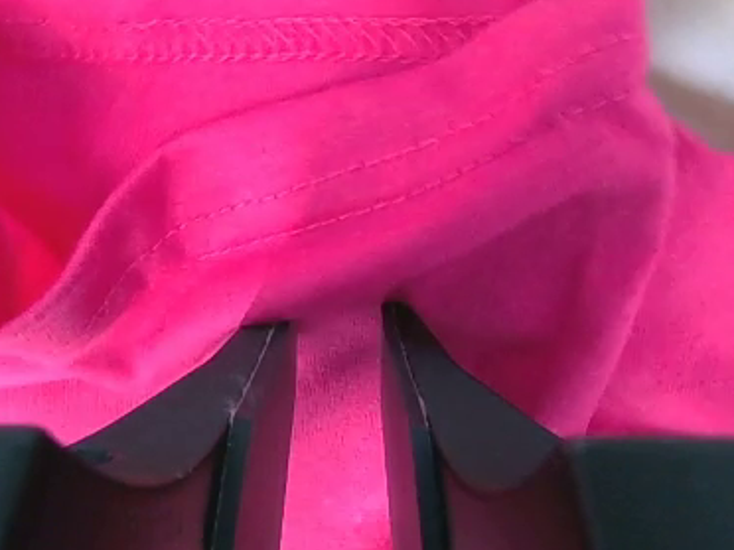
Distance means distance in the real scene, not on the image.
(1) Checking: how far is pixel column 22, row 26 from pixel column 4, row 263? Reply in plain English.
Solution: As the crow flies, pixel column 22, row 26 to pixel column 4, row 263 is 4.2 centimetres.
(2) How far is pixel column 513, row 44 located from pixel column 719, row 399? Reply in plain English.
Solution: The distance separating pixel column 513, row 44 and pixel column 719, row 399 is roughly 6.9 centimetres.
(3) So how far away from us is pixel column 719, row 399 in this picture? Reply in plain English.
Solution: Looking through the camera, pixel column 719, row 399 is about 13.3 centimetres away.
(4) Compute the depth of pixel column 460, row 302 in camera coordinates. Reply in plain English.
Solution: Pixel column 460, row 302 sits 13.3 centimetres from the camera.
